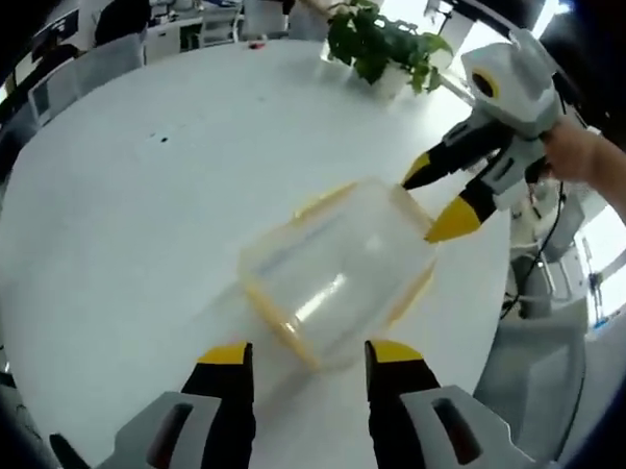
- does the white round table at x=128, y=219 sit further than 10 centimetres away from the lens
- yes
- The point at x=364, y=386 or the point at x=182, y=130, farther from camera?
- the point at x=182, y=130
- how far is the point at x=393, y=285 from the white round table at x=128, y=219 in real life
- approximately 32.5 centimetres
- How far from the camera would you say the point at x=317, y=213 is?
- approximately 26.4 centimetres
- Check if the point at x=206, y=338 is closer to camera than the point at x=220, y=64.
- yes
